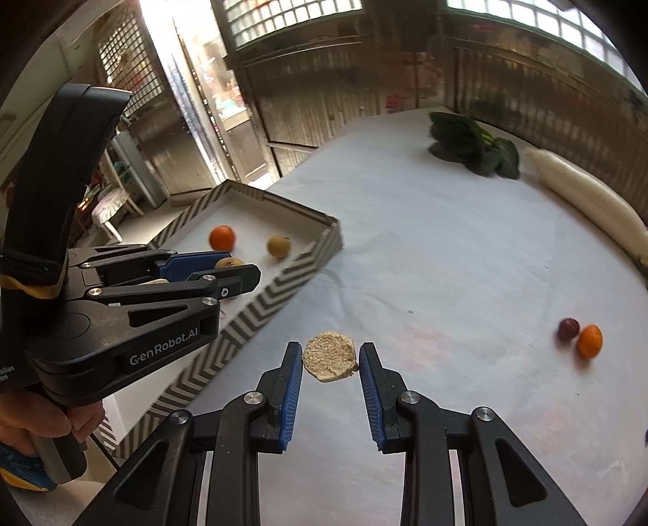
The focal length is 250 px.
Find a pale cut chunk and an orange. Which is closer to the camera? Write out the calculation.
Pale cut chunk: pixel (329, 355), depth ≈ 11.4 cm
Orange: pixel (221, 238), depth ≈ 26.6 cm
Comparison: 11.4 < 26.6
Closer to the camera: pale cut chunk
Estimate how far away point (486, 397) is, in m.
0.148
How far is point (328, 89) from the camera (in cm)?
61.2
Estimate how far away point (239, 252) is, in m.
0.281
